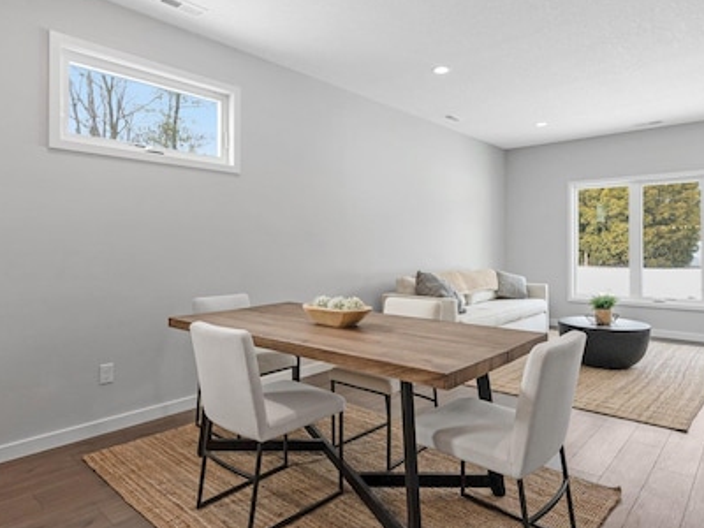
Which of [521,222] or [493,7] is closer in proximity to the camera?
[493,7]

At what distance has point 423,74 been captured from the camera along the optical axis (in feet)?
13.3

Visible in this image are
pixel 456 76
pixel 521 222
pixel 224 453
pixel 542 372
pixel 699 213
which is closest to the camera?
pixel 542 372

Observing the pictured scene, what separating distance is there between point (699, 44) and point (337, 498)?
391cm

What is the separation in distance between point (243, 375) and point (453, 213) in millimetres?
4696

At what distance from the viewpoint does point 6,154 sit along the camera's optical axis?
8.29 ft

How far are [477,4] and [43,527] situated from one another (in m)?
3.48

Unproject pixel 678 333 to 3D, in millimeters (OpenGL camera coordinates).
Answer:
(3991, -834, -5692)

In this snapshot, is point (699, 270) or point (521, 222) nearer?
point (699, 270)

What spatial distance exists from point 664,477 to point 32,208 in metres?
3.61

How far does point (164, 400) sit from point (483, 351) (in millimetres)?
2368

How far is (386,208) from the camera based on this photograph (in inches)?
195

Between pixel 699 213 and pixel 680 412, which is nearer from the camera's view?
pixel 680 412

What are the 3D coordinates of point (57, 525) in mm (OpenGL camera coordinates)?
(-1225, -1082, -2039)

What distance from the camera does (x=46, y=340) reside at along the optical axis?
2706mm

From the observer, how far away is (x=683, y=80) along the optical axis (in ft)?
13.2

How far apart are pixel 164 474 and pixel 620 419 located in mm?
2801

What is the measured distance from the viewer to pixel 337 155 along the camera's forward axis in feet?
14.3

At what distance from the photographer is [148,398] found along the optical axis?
3157 millimetres

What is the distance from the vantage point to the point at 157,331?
3.17 m

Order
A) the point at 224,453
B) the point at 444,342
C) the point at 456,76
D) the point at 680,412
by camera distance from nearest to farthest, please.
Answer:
the point at 444,342
the point at 224,453
the point at 680,412
the point at 456,76

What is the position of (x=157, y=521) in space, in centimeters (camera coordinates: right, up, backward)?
(-81, -107, -204)

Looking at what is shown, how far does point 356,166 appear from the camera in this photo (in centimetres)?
457
